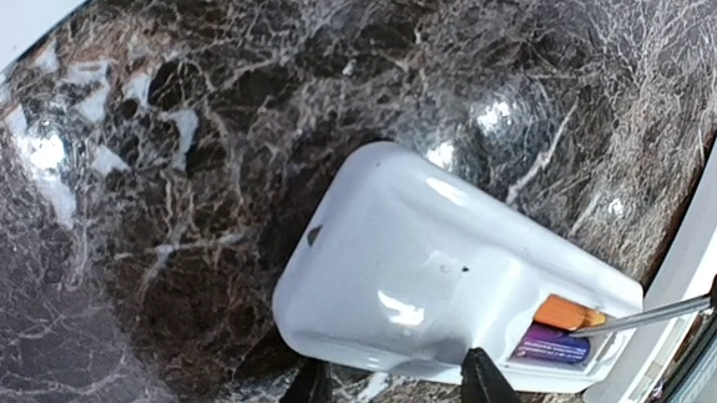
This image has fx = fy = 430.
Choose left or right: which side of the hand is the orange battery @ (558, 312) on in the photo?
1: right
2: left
1
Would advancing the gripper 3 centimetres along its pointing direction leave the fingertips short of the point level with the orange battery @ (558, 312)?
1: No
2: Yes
1
